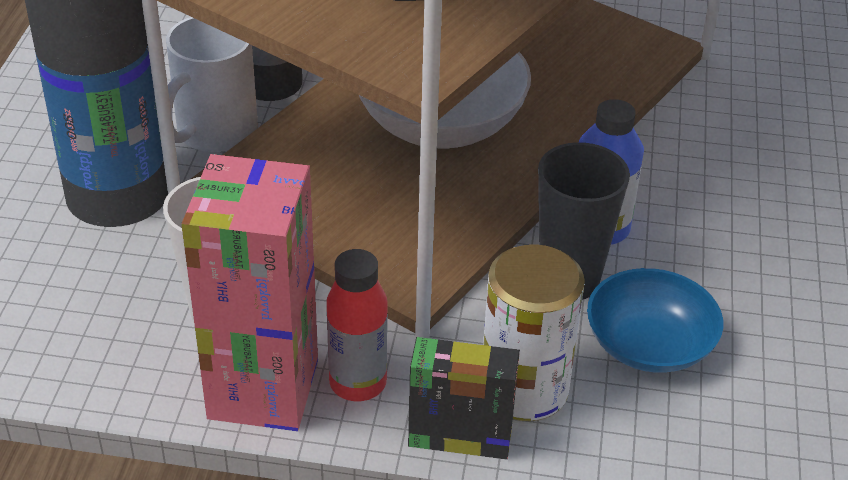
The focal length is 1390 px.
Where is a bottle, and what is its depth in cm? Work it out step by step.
Position in the image: (357, 328)
Opposite edges: (327, 325), (386, 325)
Span in the image = 386 − 327 = 59 px
Actual span ≈ 4.2 cm
Depth = focal length × actual span / span in the image = 1390 × 4.2 / 59 = 98.9 cm
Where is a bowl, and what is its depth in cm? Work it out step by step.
Position in the image: (654, 319)
Opposite edges: (589, 320), (722, 320)
Span in the image = 722 − 589 = 133 px
Actual span ≈ 10.1 cm
Depth = focal length × actual span / span in the image = 1390 × 10.1 / 133 = 105.6 cm
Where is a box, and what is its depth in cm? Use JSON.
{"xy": [253, 289], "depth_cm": 90.5}
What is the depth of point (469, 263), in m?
1.112
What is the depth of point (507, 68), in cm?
124.9
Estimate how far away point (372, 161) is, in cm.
120.3
